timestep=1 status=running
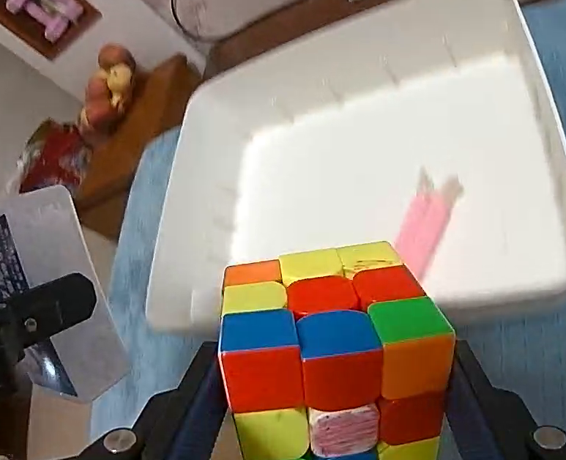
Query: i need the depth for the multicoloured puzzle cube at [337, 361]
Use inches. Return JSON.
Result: {"value_in": 3.8}
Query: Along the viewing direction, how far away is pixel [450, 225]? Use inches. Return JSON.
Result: {"value_in": 12.1}
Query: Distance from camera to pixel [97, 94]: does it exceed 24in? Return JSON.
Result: {"value": true}
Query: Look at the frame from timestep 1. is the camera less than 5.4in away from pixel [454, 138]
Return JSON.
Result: {"value": false}
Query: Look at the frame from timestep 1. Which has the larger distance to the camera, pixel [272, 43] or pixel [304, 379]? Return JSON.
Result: {"value": "pixel [272, 43]"}
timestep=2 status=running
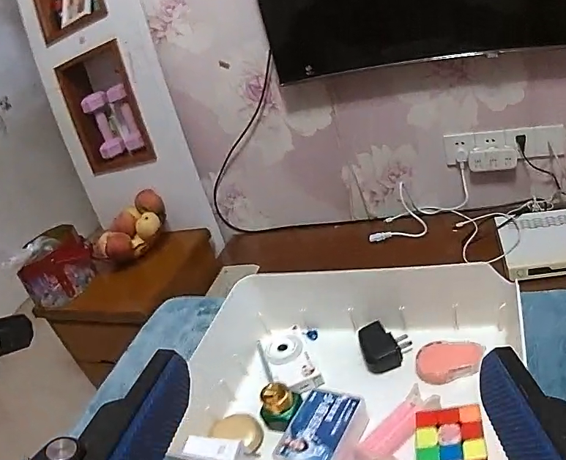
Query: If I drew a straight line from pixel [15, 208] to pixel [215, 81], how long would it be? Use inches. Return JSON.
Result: {"value_in": 63.5}
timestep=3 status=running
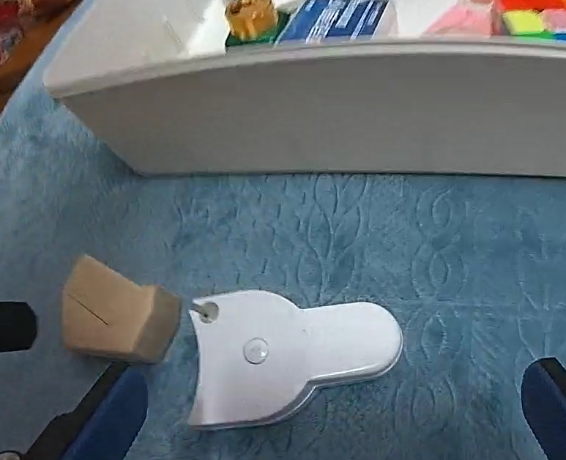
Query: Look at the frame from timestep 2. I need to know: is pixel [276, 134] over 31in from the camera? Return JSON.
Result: {"value": true}
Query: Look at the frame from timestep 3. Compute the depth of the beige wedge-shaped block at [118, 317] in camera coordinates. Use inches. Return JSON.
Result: {"value_in": 7.3}
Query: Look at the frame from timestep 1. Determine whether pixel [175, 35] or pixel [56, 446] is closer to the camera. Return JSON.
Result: {"value": "pixel [175, 35]"}
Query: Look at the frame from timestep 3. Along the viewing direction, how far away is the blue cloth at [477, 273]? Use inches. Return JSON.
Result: {"value_in": 6.9}
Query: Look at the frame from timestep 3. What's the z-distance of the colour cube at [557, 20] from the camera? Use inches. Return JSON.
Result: {"value_in": 6.4}
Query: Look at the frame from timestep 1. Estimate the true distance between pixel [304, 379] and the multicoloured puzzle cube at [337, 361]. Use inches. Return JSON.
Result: {"value_in": 0.3}
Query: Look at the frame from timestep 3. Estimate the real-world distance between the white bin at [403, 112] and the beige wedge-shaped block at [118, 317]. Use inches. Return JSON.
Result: {"value_in": 5.8}
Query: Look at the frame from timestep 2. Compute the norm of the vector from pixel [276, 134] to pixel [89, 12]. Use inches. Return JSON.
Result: {"value_in": 26.0}
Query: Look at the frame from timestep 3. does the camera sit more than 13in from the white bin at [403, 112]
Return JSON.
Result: {"value": false}
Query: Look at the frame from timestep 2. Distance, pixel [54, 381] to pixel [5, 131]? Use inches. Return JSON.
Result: {"value_in": 52.9}
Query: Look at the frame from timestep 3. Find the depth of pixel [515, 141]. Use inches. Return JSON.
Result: {"value_in": 6.5}
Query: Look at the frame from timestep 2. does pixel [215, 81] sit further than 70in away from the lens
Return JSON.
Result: {"value": false}
